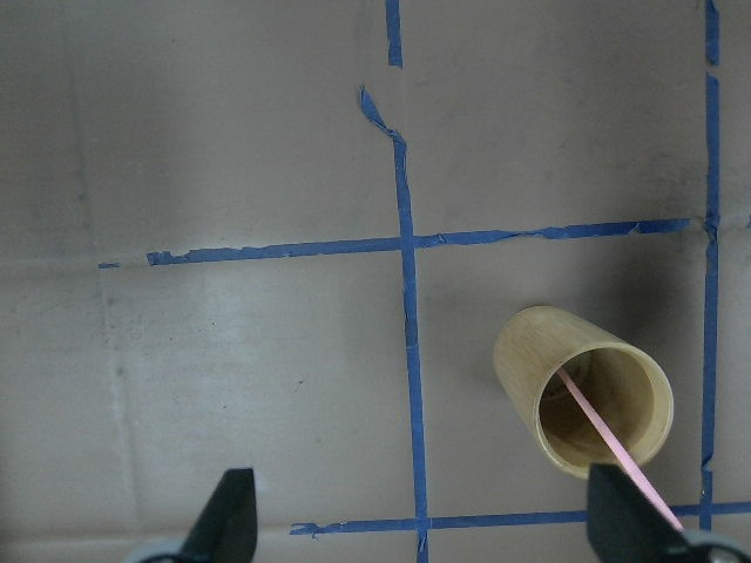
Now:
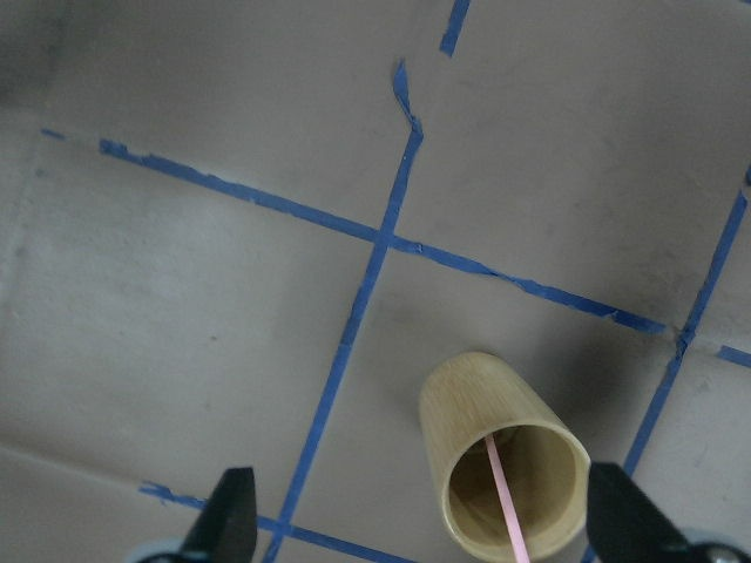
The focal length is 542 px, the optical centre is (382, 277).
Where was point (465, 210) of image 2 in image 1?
[467, 190]
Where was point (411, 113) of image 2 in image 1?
[387, 128]
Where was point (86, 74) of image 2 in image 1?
[116, 207]
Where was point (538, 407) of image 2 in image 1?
[592, 333]
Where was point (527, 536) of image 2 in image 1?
[628, 447]
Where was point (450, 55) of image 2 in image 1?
[400, 66]
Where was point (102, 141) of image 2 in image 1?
[148, 255]
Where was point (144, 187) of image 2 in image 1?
[196, 279]
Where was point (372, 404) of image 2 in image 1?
[455, 387]
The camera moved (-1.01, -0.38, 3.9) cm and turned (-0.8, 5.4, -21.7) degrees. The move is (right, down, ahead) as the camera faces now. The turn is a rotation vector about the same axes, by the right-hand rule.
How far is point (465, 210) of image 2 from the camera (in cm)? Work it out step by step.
In image 1: (467, 190)
Lens distortion: small
Without the rotation = (467, 190) rotated by (0.8, -5.4, 21.7) degrees = (444, 211)
Parallax in x = 444 − 465 = -21 px
Pixels from centre = 444 − 382 = 62 px
Depth = (focal length × move right − pixels from centre × move ahead) / parallax = (542 × (-1.01) − 62 × 3.9) / (-21) = (-547.42 − 241.8) / (-21) = -789.22 / (-21) = 37.6 cm
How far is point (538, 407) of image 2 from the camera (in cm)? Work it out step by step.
In image 1: (592, 333)
Lens distortion: small
Without the rotation = (592, 333) rotated by (0.8, -5.4, 21.7) degrees = (503, 386)
Parallax in x = 503 − 538 = -35 px
Pixels from centre = 503 − 382 = 121 px
Depth = (focal length × move right − pixels from centre × move ahead) / parallax = (542 × (-1.01) − 121 × 3.9) / (-35) = (-547.42 − 471.9) / (-35) = -1019.32 / (-35) = 29.1 cm
